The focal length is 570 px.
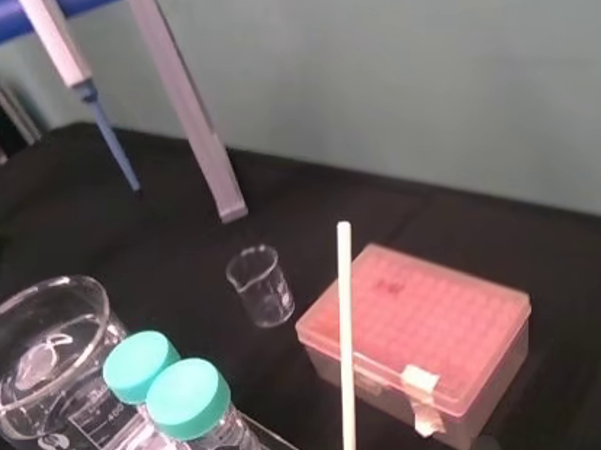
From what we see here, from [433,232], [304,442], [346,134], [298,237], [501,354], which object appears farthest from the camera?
[346,134]

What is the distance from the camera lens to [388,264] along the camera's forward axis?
369 mm

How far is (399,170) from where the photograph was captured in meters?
0.940

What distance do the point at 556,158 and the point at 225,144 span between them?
67.7 centimetres

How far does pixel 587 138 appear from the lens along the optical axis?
69.6 centimetres

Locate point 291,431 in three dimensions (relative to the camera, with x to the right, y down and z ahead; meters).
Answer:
(-0.006, 0.132, 0.357)

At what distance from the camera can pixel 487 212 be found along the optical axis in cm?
46.2

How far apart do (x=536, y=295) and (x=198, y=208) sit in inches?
13.66

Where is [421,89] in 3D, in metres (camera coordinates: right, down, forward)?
(0.170, -0.189, 0.806)

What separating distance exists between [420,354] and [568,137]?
0.516m

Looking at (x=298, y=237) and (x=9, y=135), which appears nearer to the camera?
(x=298, y=237)

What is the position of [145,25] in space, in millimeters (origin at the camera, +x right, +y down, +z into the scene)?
(-127, -164, 486)

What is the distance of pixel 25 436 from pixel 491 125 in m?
0.671

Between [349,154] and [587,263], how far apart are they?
63.0 centimetres

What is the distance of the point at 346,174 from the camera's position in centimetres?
56.4

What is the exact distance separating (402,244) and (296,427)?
176 millimetres

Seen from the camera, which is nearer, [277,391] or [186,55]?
[277,391]

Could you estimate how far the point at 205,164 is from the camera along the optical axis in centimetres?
53.4

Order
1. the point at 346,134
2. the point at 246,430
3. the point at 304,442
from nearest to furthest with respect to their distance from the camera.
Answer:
1. the point at 246,430
2. the point at 304,442
3. the point at 346,134

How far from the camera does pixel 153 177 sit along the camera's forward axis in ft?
2.214

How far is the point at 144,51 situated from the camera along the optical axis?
116.5cm

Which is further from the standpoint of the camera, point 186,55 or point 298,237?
point 186,55

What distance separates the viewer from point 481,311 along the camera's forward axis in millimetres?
320
